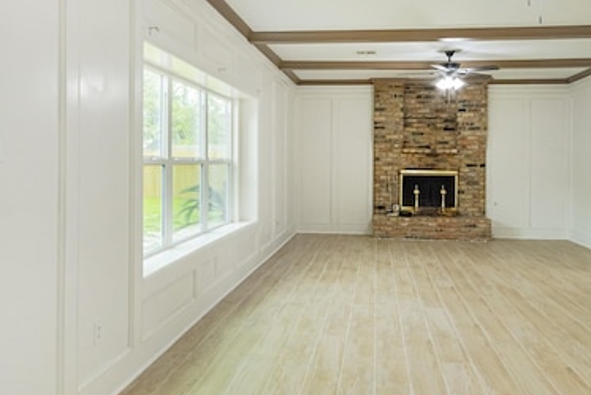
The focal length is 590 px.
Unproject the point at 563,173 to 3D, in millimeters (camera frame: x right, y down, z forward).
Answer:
(4660, -443, 10649)

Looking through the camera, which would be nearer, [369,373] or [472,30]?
[369,373]

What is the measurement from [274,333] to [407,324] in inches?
45.5

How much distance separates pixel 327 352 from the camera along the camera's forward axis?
430cm

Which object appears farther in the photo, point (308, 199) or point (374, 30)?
point (308, 199)

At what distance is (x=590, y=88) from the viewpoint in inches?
380

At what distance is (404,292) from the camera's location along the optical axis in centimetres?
630

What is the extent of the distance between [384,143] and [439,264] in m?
3.27

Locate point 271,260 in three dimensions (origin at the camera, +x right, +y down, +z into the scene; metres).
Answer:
(-0.34, 0.85, 8.07)

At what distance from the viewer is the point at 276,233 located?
8.98 m

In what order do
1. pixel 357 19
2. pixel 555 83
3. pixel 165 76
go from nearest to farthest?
pixel 165 76 < pixel 357 19 < pixel 555 83

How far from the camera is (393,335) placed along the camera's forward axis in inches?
188

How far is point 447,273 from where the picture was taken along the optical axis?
290 inches

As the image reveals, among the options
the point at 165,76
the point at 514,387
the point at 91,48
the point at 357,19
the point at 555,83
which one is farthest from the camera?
the point at 555,83

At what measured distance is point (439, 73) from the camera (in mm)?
8453

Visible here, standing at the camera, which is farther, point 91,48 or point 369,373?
point 369,373

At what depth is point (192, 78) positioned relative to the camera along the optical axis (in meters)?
5.44

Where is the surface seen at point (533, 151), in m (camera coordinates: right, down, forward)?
(4.18, -0.84, 10.69)

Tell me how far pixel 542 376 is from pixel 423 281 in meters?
2.92

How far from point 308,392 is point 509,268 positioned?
498 centimetres

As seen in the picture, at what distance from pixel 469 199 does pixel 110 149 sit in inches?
338

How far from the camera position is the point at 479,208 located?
1077 centimetres

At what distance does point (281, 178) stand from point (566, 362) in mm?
5637
